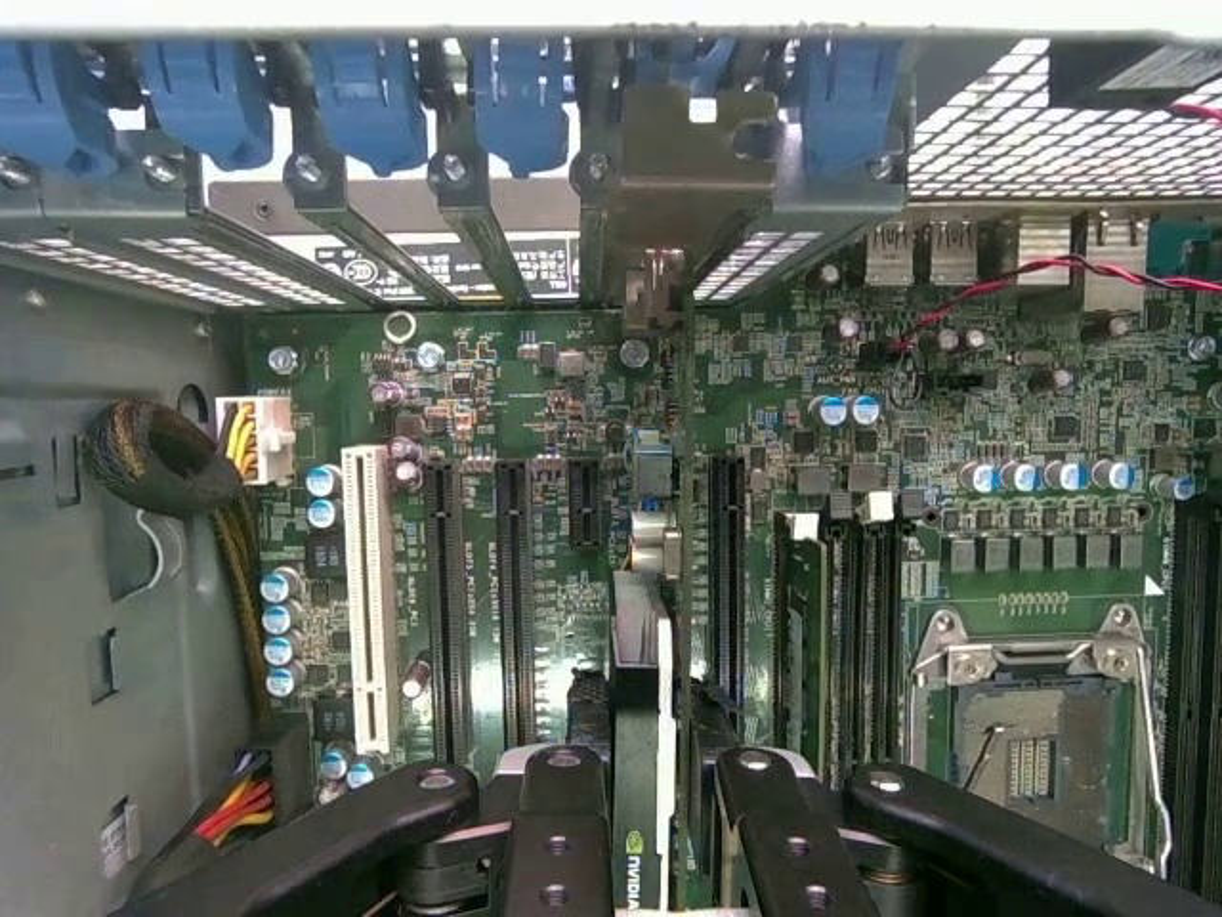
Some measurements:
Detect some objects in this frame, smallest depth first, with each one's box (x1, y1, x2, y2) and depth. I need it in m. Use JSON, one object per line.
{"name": "blue plastic latch", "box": [309, 40, 428, 178], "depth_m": 0.091}
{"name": "blue plastic latch", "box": [0, 42, 118, 180], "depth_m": 0.091}
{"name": "blue plastic latch", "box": [139, 40, 273, 170], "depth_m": 0.091}
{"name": "blue plastic latch", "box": [794, 38, 901, 174], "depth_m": 0.092}
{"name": "blue plastic latch", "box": [474, 38, 569, 178], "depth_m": 0.095}
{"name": "blue plastic latch", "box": [636, 38, 735, 97], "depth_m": 0.096}
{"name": "white power connector", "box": [216, 395, 296, 485], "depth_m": 0.196}
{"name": "white PCI slot", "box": [342, 445, 399, 755], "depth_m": 0.205}
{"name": "silver capacitor", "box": [391, 462, 424, 493], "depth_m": 0.207}
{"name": "silver capacitor", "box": [388, 436, 424, 464], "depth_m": 0.208}
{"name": "silver capacitor", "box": [401, 653, 432, 701], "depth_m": 0.215}
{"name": "black expansion slot", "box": [424, 462, 472, 764], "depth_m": 0.215}
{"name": "black expansion slot", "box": [567, 458, 603, 548], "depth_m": 0.215}
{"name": "black expansion slot", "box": [708, 457, 747, 705], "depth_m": 0.217}
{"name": "black expansion slot", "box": [495, 460, 537, 747], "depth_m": 0.218}
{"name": "green motherboard", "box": [246, 287, 1222, 864], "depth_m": 0.225}
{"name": "black expansion slot", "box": [1163, 495, 1222, 904], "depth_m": 0.233}

